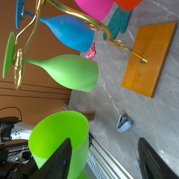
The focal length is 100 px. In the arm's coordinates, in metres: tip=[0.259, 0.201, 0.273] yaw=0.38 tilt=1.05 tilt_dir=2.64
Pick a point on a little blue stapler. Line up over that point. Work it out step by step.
Little blue stapler: pixel (125, 124)
Spot straight below the gripper: (178, 123)
Offset right in the image ≈ -0.150 m
Offset up in the image ≈ -0.007 m
Image right, in the arm's axes = (cos(yaw), sin(yaw)) = (cos(0.38), sin(0.38)) = (0.929, 0.371)
Image up, in the arm's axes = (-sin(yaw), cos(yaw)) = (-0.371, 0.929)
Move = offset right × image right + offset up × image up = -0.150 × (0.929, 0.371) + (-0.007) × (-0.371, 0.929) = (-0.137, -0.062) m
Goal = tip + move = (0.259, 0.201) + (-0.137, -0.062) = (0.122, 0.139) m
Length of the move = √((-0.137)² + (-0.062)²) = 0.150 m
Lined up already (within 0.02 m)? 0.150 ≥ 0.02, so no
